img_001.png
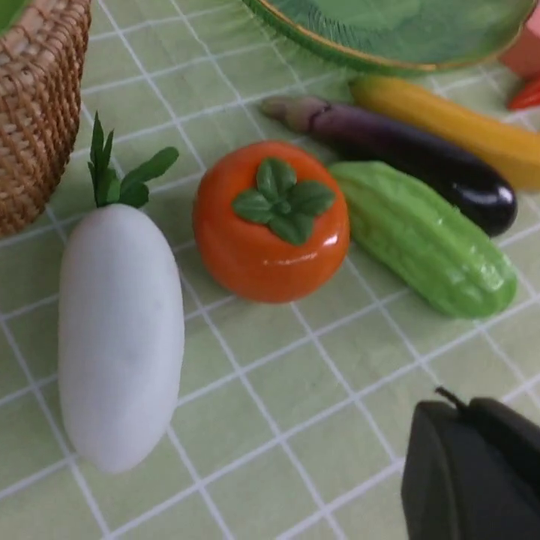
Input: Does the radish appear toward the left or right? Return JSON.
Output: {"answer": "left"}
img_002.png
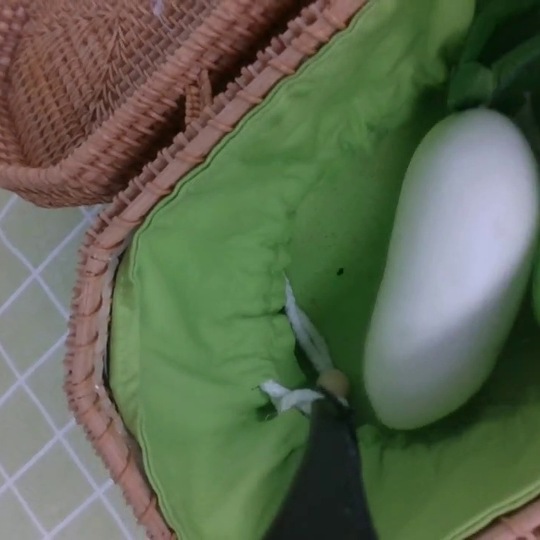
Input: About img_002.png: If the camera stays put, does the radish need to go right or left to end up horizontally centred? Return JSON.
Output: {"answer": "left"}
